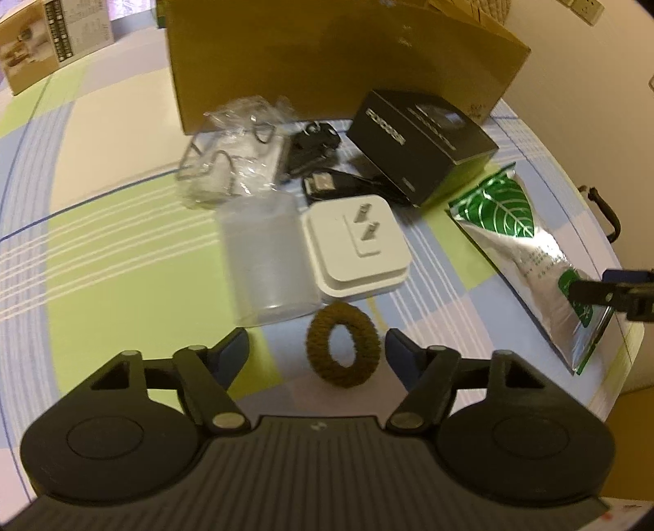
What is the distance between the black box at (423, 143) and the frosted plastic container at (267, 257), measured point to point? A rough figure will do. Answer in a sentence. They're about 12 centimeters apart.
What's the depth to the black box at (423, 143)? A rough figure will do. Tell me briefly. 17 centimeters from the camera.
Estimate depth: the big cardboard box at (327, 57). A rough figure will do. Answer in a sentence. Its depth is about 19 centimeters.
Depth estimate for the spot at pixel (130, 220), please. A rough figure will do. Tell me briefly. Around 19 centimeters.
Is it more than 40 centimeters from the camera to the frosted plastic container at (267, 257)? no
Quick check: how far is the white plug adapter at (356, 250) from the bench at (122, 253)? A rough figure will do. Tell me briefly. ~16 centimeters
